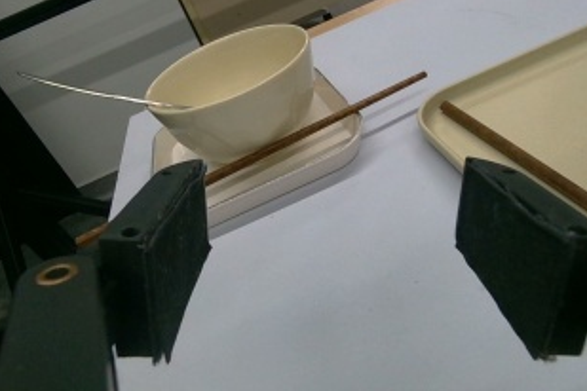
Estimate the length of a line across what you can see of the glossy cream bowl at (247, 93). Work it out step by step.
Actual size ≈ 10.1 cm
Opposite edges: (167, 128), (310, 57)
Size in the image = √((310 − 167)² + (128 − 57)²) = 160 px
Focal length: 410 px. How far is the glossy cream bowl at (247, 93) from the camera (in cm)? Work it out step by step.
Depth = focal length × actual size / size in the image = 410 × 10.1 / 160 = 25.9 cm
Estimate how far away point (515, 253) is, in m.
0.08
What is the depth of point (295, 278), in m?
0.21
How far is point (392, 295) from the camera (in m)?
0.18
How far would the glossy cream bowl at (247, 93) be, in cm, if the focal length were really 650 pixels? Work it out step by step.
Depth = focal length × actual size / size in the image = 650 × 10.1 / 160 = 41.0 cm
